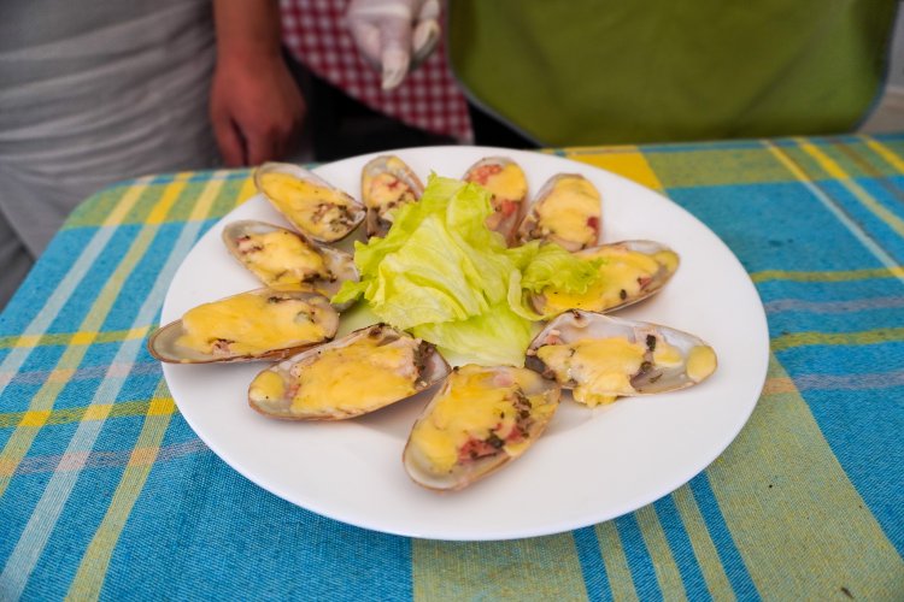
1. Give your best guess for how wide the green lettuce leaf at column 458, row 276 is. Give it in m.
0.125 m
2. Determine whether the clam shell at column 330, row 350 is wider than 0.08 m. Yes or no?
no
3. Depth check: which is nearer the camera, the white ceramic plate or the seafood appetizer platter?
the white ceramic plate
